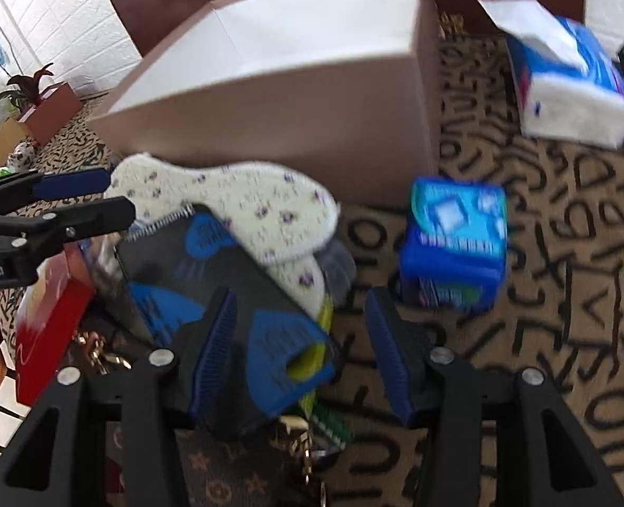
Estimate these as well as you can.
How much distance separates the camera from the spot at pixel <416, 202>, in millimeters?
It's about 162 millimeters away.
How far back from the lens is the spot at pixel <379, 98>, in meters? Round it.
Its depth is about 0.14 meters.
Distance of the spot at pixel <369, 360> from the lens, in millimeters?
That's 177 millimeters.
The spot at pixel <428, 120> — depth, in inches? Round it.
The camera is 6 inches from the spot at pixel <428, 120>.
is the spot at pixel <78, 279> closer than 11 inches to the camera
Yes
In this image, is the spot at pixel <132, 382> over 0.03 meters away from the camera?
Yes
